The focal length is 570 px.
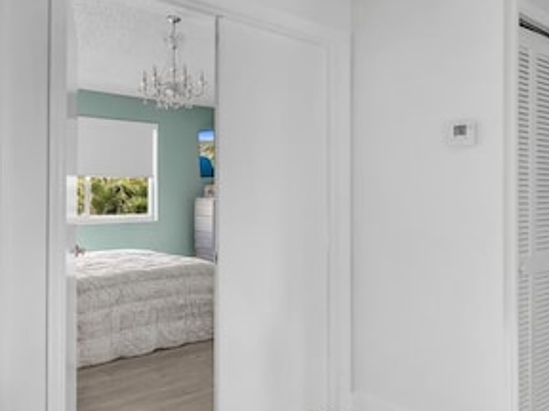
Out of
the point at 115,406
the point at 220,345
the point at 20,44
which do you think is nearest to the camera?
the point at 20,44

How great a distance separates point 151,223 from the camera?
715 centimetres

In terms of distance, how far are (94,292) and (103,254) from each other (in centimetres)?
131

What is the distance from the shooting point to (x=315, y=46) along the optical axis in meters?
3.11

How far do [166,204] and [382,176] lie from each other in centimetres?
464

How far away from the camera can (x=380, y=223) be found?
10.3 feet

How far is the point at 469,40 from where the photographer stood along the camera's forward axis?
8.95 feet

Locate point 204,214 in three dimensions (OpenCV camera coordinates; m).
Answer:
(-0.93, 0.11, 7.48)

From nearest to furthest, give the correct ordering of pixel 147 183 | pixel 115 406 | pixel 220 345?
1. pixel 220 345
2. pixel 115 406
3. pixel 147 183

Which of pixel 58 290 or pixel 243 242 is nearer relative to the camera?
pixel 58 290

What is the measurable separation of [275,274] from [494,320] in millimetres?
997

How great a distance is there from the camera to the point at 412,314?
301cm

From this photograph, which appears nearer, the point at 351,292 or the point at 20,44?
the point at 20,44

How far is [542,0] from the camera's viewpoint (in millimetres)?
2949

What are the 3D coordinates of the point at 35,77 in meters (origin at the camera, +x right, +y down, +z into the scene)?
(-0.83, -0.45, 1.89)

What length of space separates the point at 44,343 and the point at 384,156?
194cm

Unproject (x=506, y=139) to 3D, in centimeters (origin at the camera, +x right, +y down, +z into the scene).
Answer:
(99, -29, 265)

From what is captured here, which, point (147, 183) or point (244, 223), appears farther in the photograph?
point (147, 183)

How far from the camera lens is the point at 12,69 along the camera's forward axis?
5.98ft

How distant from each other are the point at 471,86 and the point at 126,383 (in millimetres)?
2626

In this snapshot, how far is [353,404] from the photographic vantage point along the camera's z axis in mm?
3249

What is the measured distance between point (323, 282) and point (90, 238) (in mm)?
4154

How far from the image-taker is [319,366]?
319cm
